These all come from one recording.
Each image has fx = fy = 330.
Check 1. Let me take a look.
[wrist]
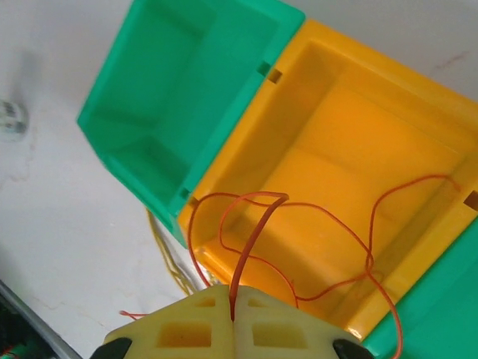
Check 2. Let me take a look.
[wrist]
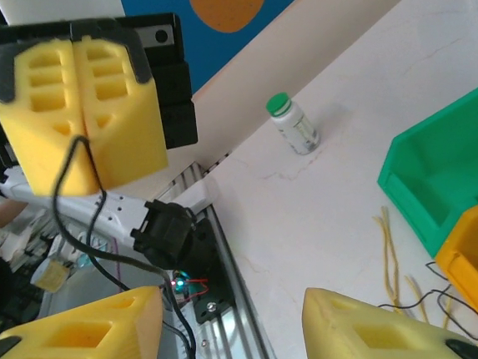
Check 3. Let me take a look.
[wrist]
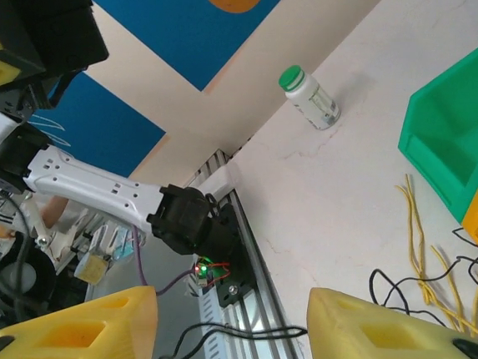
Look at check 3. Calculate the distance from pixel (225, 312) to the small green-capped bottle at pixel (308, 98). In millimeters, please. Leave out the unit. 342
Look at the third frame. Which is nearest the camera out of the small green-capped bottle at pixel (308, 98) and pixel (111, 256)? small green-capped bottle at pixel (308, 98)
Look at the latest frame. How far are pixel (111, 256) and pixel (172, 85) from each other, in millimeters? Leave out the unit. 507
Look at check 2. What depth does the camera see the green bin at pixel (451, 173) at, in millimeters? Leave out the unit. 388
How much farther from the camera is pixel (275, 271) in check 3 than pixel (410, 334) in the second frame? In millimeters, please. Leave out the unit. 381
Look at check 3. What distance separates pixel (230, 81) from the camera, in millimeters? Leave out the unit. 720
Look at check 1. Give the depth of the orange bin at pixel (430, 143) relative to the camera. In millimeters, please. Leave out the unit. 214
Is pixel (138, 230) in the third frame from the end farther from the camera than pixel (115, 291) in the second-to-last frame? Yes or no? no
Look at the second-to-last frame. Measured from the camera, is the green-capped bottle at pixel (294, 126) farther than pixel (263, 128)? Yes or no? no
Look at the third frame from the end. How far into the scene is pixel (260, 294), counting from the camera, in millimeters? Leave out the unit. 84
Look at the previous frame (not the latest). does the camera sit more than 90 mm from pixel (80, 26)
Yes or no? yes
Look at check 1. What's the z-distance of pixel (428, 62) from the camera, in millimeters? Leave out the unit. 220
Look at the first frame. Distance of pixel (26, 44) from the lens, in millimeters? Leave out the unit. 403
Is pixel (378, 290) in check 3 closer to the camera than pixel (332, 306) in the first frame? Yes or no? no
